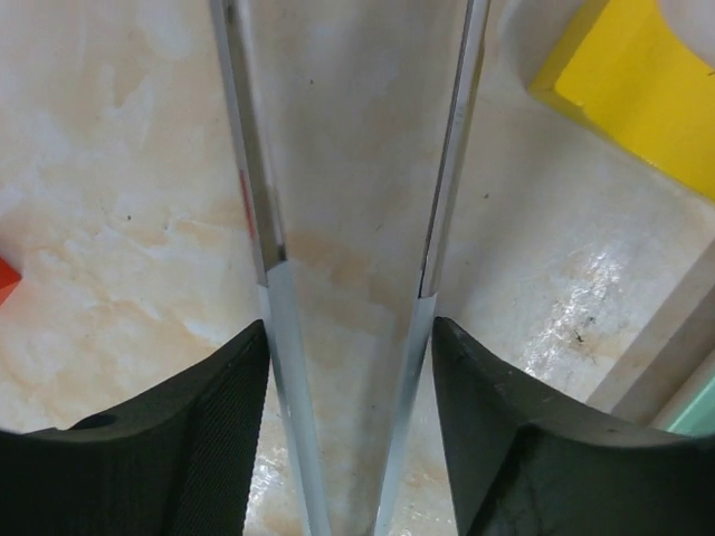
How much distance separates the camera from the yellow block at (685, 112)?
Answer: 11.7 cm.
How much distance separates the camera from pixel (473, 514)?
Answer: 10.3 cm.
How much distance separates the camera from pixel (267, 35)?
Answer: 13.1 cm.
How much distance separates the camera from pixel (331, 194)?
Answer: 14.3 cm.
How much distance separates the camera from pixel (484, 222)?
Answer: 14.1 cm.
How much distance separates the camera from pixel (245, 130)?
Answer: 14.0 cm.
